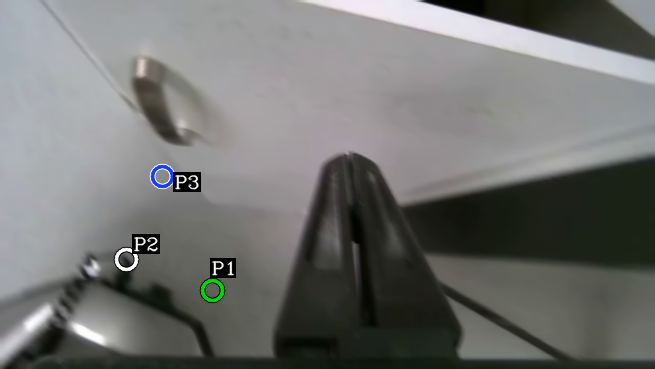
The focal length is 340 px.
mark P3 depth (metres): 0.871
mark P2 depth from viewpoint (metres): 0.841
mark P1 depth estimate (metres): 0.854
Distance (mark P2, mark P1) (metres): 0.230
